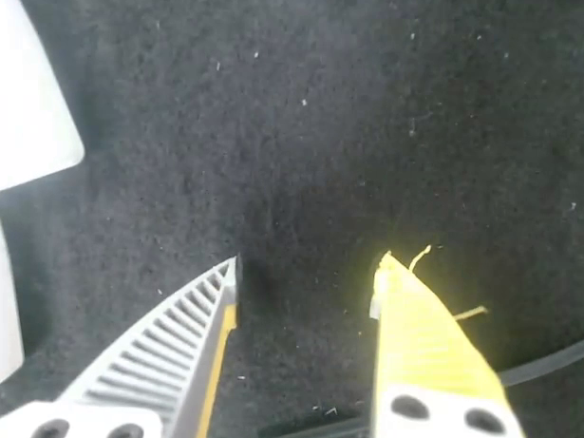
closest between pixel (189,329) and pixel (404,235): pixel (189,329)
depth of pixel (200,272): 12.2 centimetres
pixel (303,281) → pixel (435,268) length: 3.8 centimetres
